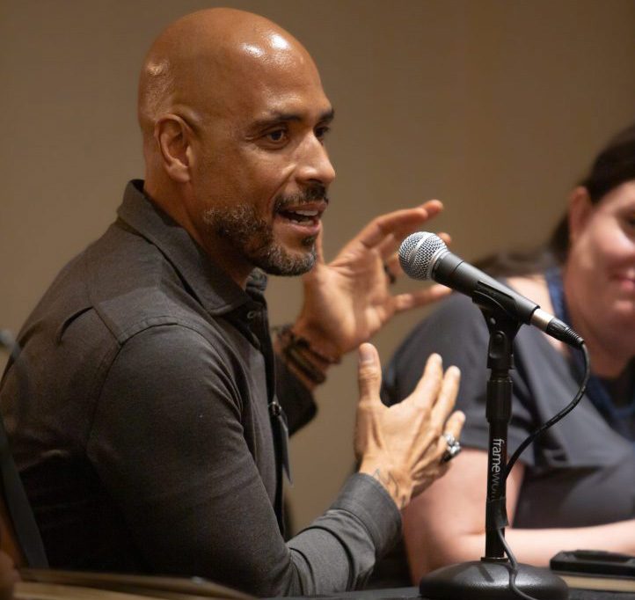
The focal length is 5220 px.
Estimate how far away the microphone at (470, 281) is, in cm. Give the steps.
Opposite edges: (399, 260), (582, 339)
True size across the line of sight ≈ 18.1 cm
Apparent size = √((582 - 399)² + (339 - 260)²) = 199 px
Distance = focal length × true size / apparent size = 5220 × 18.1 / 199 = 474.8 cm
